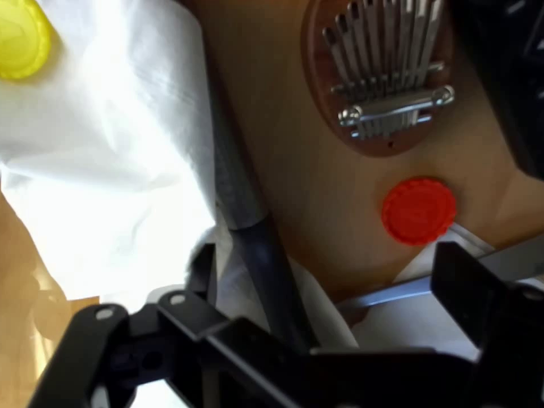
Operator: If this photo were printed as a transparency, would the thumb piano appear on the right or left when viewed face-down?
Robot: Left.
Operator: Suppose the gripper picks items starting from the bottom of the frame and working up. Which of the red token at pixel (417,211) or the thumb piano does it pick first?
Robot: The red token.
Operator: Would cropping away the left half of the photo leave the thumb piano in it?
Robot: Yes.
